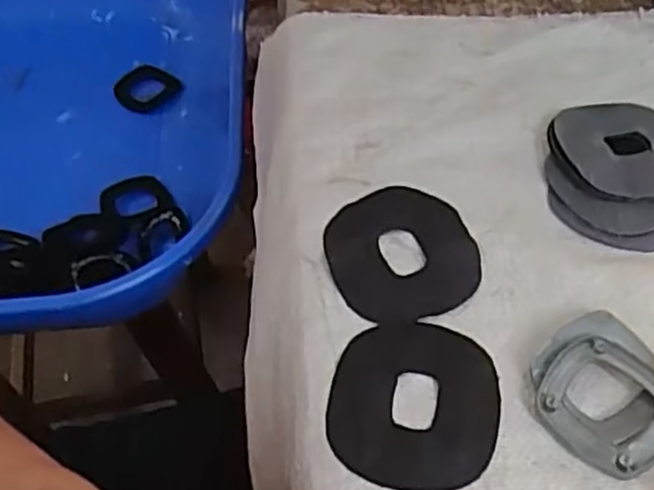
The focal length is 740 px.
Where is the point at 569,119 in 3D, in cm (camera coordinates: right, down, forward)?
(15.0, -7.7, 44.4)

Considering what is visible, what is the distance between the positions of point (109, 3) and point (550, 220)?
0.689 metres

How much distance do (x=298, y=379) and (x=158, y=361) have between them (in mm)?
581

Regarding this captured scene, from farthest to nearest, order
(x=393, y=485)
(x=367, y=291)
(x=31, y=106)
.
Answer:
(x=31, y=106) > (x=367, y=291) > (x=393, y=485)

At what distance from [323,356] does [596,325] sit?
13.5 cm

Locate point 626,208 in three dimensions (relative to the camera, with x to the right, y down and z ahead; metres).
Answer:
(0.170, -0.020, 0.404)

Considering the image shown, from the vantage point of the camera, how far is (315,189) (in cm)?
42.2

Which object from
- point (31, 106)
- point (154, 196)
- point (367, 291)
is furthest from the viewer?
point (31, 106)

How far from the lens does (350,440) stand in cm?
33.0

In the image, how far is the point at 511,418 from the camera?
33.8cm

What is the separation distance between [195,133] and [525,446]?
1.810ft

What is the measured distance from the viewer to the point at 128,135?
809 mm

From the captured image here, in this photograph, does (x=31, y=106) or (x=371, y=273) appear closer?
(x=371, y=273)

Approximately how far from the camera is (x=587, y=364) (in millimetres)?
343

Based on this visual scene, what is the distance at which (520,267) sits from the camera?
0.390 metres

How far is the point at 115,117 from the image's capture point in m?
0.823

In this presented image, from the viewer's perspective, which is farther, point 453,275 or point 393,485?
point 453,275

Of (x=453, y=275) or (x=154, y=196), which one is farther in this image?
(x=154, y=196)

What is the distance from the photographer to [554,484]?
317 mm

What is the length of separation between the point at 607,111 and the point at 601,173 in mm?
58

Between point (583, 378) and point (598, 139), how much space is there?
15.9 centimetres

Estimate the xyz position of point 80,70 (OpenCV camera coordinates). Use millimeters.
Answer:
(-275, -197, 881)

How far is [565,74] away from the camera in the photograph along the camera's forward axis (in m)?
0.479
